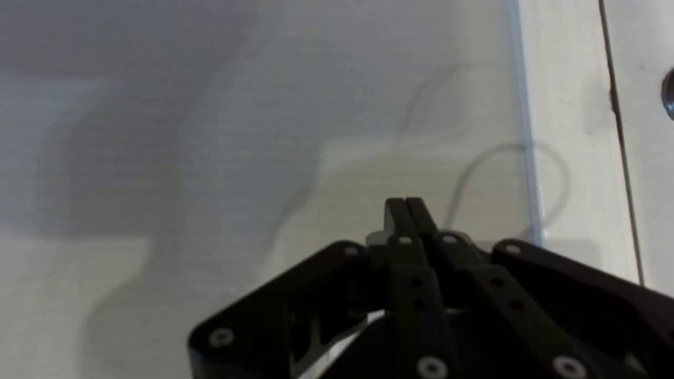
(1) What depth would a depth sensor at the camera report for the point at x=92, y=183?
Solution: 0.314 m
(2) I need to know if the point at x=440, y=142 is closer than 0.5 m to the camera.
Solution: Yep
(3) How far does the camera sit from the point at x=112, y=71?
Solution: 0.321 m
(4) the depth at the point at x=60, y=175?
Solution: 0.317 m
